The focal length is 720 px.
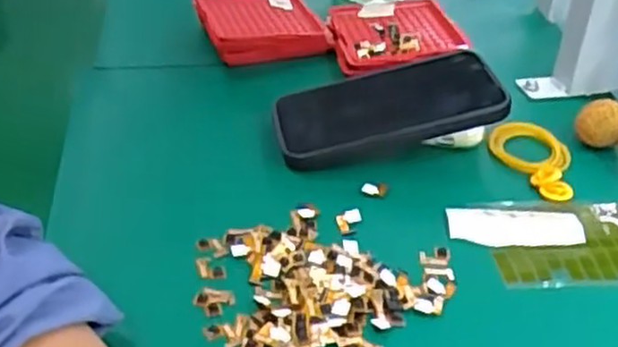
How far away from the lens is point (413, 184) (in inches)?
19.15

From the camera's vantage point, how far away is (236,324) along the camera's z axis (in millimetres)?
383

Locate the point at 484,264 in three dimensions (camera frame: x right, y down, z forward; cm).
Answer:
(10.3, 5.3, 43.8)

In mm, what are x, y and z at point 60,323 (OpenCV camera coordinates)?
(-103, 62, 297)

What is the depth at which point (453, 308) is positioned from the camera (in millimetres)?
407

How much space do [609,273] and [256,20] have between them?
0.359m

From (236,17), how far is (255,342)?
36.0cm

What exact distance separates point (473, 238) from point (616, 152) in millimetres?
152

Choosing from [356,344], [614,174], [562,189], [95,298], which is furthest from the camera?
[614,174]

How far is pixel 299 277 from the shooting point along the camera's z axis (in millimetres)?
405

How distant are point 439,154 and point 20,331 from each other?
322 mm

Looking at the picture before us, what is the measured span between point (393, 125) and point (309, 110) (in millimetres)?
66

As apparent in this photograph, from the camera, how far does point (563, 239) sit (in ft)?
1.502

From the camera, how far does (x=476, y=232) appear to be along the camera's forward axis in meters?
0.456

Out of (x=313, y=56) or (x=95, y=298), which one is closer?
(x=95, y=298)

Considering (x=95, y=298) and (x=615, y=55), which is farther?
(x=615, y=55)

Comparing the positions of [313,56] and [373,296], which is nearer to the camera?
[373,296]

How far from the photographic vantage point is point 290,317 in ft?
1.261

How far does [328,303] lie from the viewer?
0.391 meters

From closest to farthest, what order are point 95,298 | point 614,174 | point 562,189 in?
point 95,298
point 562,189
point 614,174

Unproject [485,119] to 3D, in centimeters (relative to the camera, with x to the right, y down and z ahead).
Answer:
(11.8, -3.7, 49.0)

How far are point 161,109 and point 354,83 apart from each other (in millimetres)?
150

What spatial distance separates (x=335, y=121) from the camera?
50.5 cm
